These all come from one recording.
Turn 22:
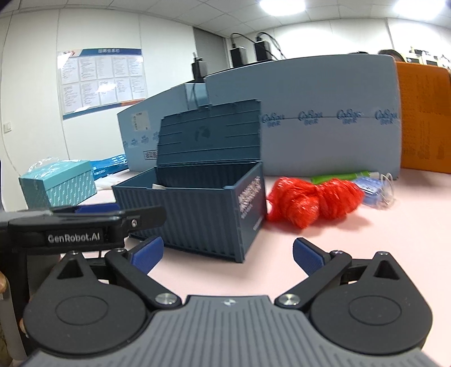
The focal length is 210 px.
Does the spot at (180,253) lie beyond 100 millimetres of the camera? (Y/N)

Y.

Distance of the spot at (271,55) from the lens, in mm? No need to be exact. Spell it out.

Five hundred three millimetres.

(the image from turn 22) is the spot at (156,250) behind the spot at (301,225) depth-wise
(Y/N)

N.

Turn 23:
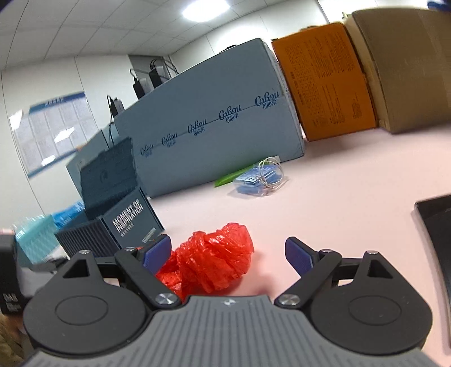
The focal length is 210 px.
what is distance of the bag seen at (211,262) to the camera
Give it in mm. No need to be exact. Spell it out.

One hundred forty-five millimetres.

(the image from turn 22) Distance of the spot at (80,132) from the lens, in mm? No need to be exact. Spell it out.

One thousand seven hundred seventeen millimetres.

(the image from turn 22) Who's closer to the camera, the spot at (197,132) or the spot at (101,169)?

The spot at (197,132).

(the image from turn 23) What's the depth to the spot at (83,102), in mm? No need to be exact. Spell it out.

Two thousand one hundred nineteen millimetres.

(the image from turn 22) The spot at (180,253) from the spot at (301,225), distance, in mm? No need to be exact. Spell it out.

One hundred sixty-six millimetres.

